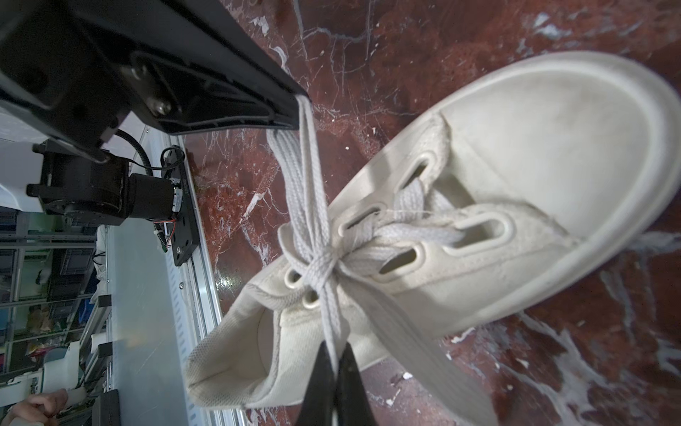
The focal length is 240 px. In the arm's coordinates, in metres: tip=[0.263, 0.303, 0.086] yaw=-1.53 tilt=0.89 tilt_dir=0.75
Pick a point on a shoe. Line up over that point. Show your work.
Shoe: at (535, 167)
Spot straight below the gripper: (404, 314)
Offset right in the image: about 0.070 m
Offset up in the image: about 0.061 m
Image right, in the arm's axes = (cos(yaw), sin(yaw)) = (cos(-1.53), sin(-1.53)) = (0.041, -0.999)
Image up, in the arm's axes = (-sin(yaw), cos(yaw)) = (0.999, 0.041)
Move = offset right * image right + offset up * image up = 0.070 * (0.041, -0.999) + 0.061 * (0.999, 0.041) = (0.064, -0.067) m
Goal = tip + move = (0.263, 0.303) + (0.064, -0.067) = (0.327, 0.236) m
Length of the move = sqrt(0.064^2 + (-0.067)^2) = 0.093 m
Lined up before the move (within 0.02 m)? 0.093 >= 0.02, so no
